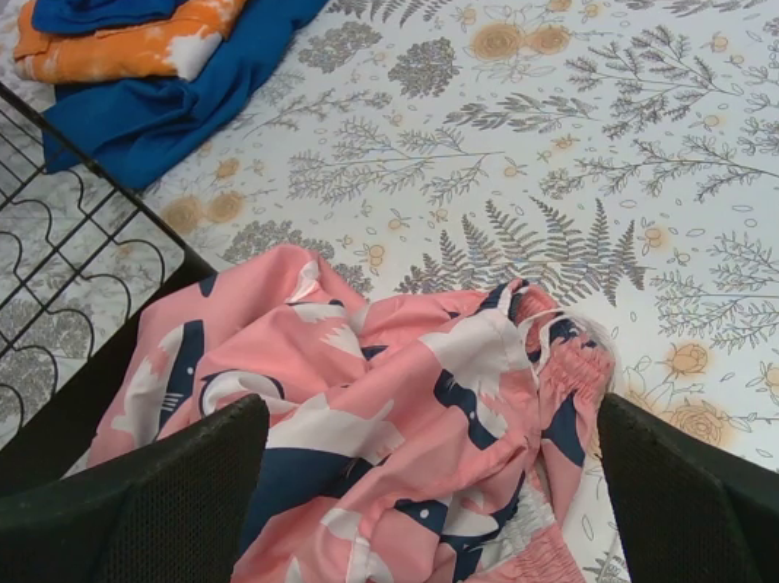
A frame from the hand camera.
<question>Please say if the dish rack near (70, 254) is on the left or right of the tool.</question>
<answer>Left</answer>
<question>Question for the scene: gripper goes 20 inches ahead in its facing direction — is the dish rack near (70, 254) still beyond it?</question>
<answer>Nope</answer>
